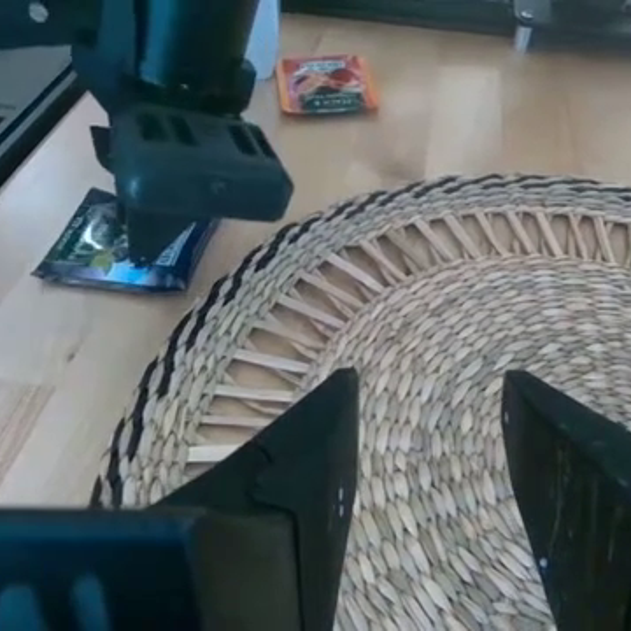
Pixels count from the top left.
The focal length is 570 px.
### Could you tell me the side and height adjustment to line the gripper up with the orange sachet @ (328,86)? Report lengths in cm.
Left 4.7 centimeters; up 6.7 centimeters

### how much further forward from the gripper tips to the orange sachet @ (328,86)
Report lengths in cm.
31.9 centimeters

